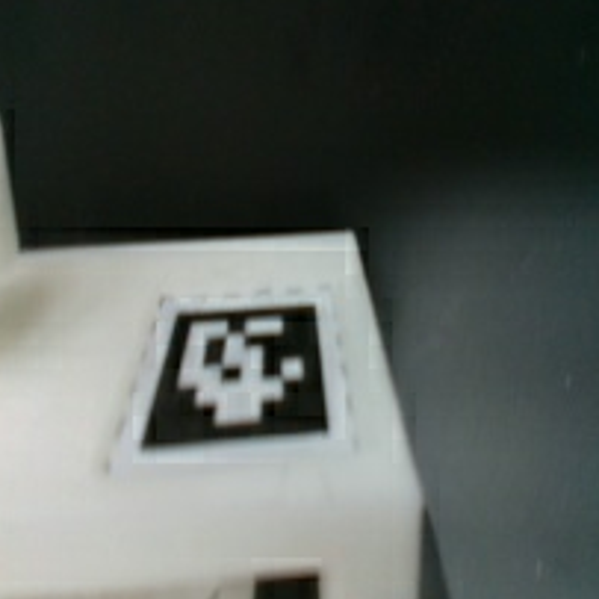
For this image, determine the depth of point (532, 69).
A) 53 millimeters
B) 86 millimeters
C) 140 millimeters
B
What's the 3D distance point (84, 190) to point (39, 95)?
12 millimeters
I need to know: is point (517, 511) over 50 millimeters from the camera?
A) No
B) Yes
B
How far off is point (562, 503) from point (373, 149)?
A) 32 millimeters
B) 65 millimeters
B
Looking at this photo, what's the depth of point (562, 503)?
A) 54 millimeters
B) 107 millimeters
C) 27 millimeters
B
